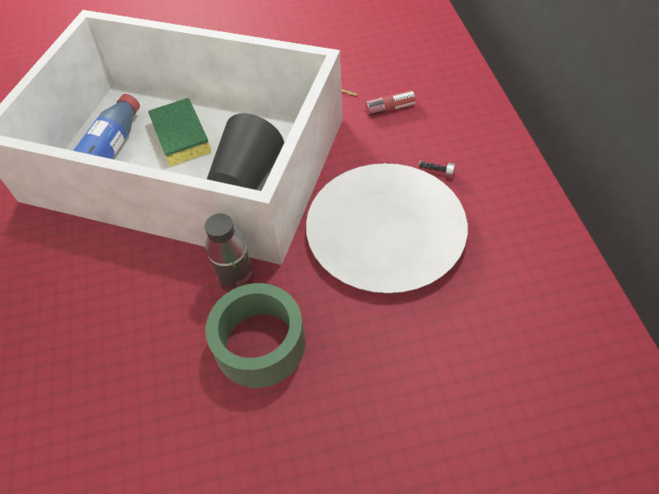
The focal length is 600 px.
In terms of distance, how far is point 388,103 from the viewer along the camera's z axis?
0.86 m

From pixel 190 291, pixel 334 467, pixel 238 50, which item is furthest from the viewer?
pixel 238 50

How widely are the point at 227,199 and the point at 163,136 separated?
0.765ft

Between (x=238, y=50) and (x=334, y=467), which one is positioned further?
(x=238, y=50)

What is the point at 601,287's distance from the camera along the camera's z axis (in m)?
0.69

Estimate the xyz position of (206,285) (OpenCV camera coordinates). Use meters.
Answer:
(-0.148, 0.046, 0.719)

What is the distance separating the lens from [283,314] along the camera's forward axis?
2.198 ft

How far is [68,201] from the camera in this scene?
0.76 m

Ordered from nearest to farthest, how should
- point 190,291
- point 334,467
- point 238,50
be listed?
1. point 334,467
2. point 190,291
3. point 238,50

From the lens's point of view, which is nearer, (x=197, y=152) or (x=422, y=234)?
(x=422, y=234)

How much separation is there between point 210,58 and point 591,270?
1.866 ft

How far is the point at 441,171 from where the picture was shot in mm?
792

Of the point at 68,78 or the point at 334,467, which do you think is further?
the point at 68,78

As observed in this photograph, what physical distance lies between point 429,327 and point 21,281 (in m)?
0.50

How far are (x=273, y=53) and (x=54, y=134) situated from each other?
0.32m

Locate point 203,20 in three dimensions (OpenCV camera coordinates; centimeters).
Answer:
(-21.4, -38.7, 102.1)

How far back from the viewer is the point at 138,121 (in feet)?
2.90

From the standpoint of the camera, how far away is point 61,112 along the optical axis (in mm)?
833

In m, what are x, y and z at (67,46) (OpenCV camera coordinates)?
(-0.357, -0.273, 0.815)

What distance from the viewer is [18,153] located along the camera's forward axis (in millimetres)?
705

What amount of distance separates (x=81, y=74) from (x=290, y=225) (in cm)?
39.8

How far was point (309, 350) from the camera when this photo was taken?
665 mm

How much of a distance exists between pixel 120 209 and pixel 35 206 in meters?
0.15
